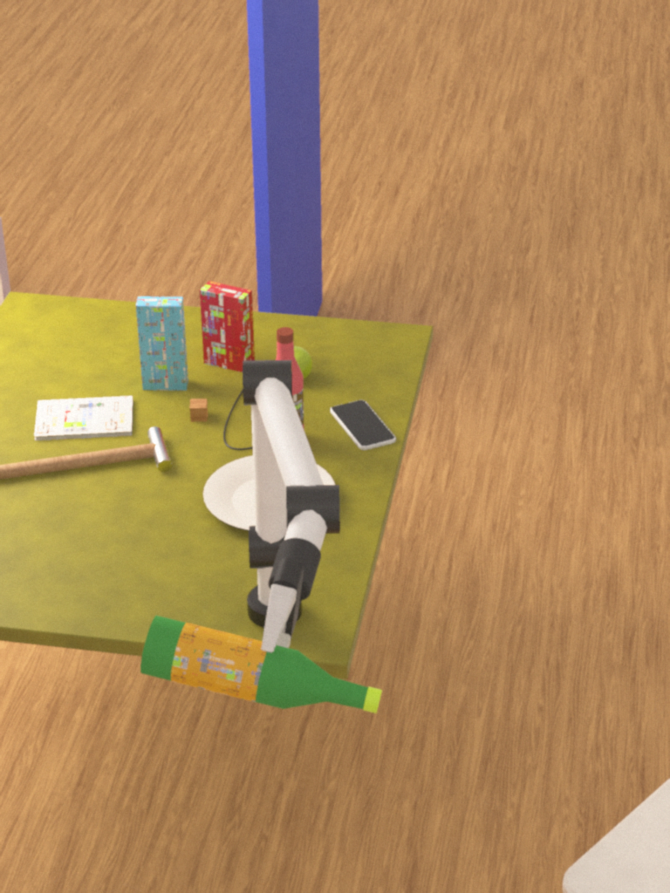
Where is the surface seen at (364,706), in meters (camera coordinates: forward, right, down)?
(2.181, 0.037, 0.326)

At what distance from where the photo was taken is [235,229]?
17.763 feet

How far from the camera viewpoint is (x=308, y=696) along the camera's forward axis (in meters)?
2.17

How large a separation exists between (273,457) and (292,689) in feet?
1.74

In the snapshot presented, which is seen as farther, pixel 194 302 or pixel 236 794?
pixel 194 302

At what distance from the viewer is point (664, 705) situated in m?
3.62

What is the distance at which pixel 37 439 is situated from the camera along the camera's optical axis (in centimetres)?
319.7

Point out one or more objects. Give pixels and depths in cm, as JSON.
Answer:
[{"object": "box", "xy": [227, 325], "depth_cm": 334.0}, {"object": "hammer", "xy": [95, 458], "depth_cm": 311.1}]

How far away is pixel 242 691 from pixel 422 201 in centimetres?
358.3

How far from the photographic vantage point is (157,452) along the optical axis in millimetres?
3119

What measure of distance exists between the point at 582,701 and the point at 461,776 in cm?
34.2

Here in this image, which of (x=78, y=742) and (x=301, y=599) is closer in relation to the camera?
(x=301, y=599)

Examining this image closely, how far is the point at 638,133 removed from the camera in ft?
19.64

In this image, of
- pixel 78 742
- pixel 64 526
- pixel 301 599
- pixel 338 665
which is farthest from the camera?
pixel 78 742

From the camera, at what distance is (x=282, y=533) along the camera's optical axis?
8.772ft

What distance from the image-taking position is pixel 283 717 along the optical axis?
3596 mm

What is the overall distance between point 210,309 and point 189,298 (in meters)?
1.74

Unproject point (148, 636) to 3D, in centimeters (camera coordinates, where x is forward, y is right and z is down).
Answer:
(217.9, -23.3, 23.8)
